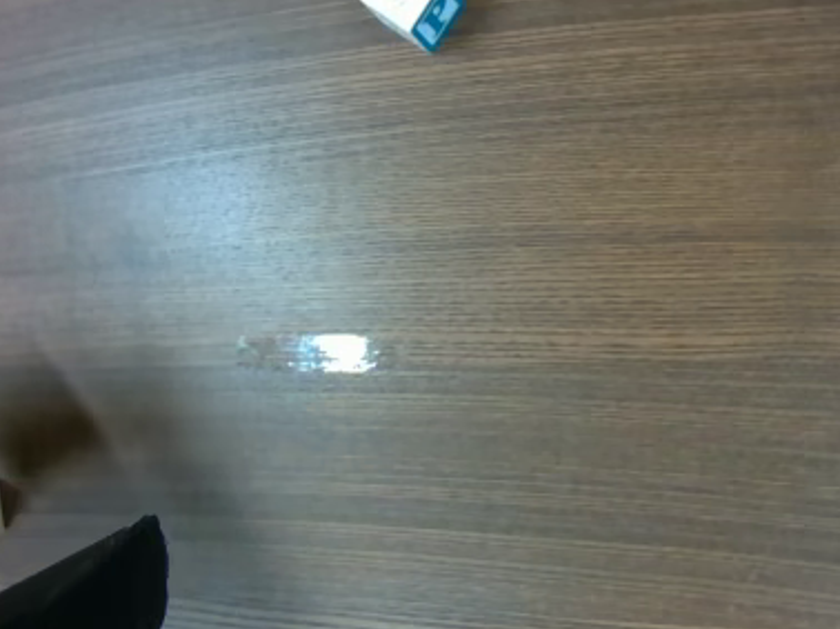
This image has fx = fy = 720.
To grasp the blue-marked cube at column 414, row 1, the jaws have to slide left.
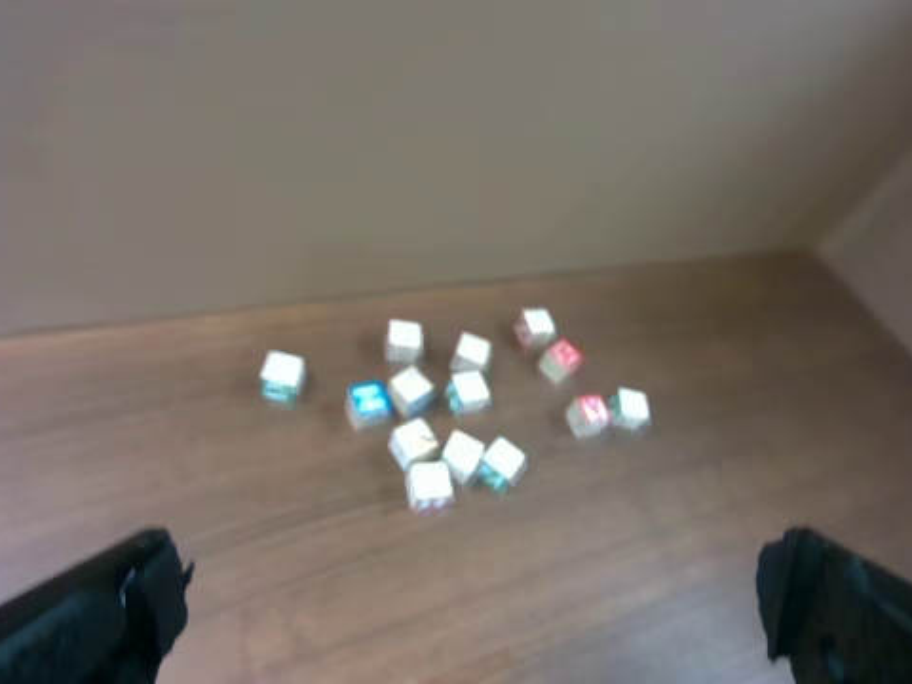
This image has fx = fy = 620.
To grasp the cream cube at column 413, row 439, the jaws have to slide left.
